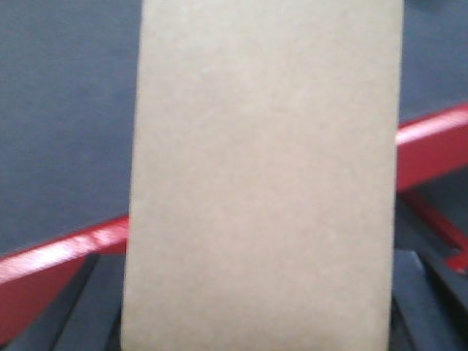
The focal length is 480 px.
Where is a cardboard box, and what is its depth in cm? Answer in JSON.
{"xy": [265, 149], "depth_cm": 8.3}
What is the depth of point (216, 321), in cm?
8.1
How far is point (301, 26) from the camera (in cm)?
8.4
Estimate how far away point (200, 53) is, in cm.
8.4
